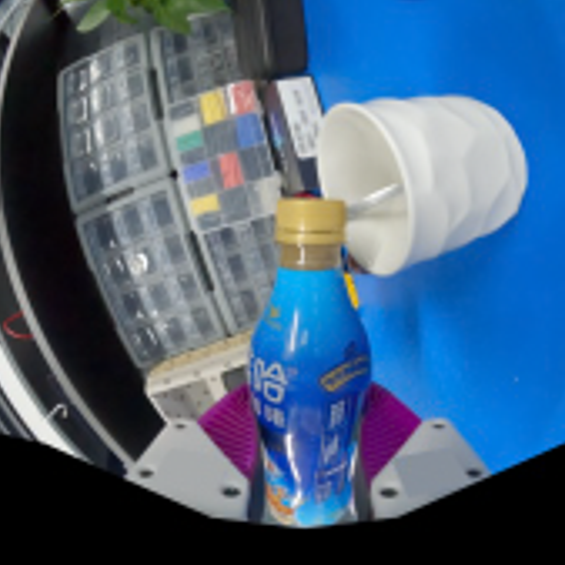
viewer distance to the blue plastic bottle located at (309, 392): 3.8 inches
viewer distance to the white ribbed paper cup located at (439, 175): 3.7 inches
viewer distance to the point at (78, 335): 15.1 inches
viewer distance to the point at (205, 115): 13.4 inches
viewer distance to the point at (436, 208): 3.8 inches
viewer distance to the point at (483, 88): 4.3 inches
